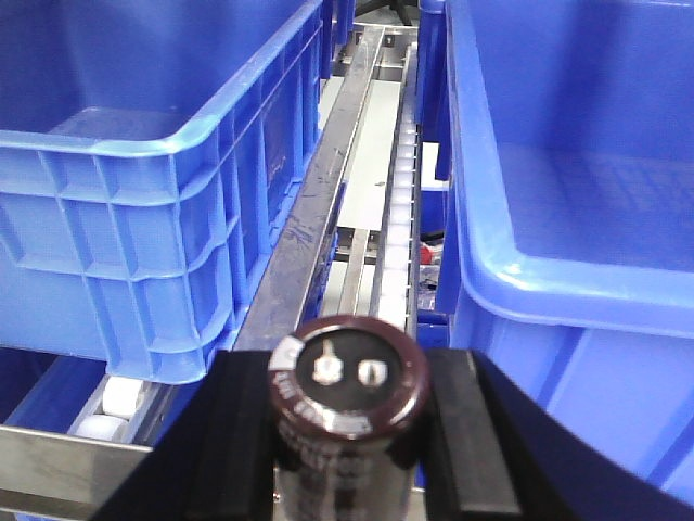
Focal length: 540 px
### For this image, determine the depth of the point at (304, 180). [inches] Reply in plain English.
The point at (304, 180) is at a depth of 20.9 inches.

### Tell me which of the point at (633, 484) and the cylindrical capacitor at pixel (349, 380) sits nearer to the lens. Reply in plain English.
Comparing the point at (633, 484) and the cylindrical capacitor at pixel (349, 380), the smaller distance from the camera belongs to the point at (633, 484).

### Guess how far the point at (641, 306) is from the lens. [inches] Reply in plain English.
The camera depth at the point at (641, 306) is 7.0 inches.

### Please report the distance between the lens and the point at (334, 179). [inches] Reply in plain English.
The camera is separated from the point at (334, 179) by 21.1 inches.

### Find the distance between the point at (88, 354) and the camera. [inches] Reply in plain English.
Seen from the camera, the point at (88, 354) lies at a depth of 13.6 inches.

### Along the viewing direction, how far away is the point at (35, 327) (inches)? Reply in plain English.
In this image, the depth of the point at (35, 327) is roughly 13.2 inches.

